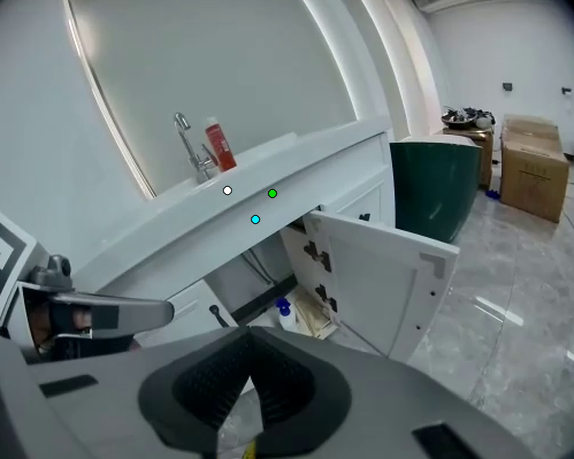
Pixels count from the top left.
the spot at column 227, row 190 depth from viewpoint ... 259 millimeters.
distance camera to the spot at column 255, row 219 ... 320 millimeters.
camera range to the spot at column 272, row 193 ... 323 millimeters.
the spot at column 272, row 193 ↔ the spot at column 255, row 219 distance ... 56 millimeters.
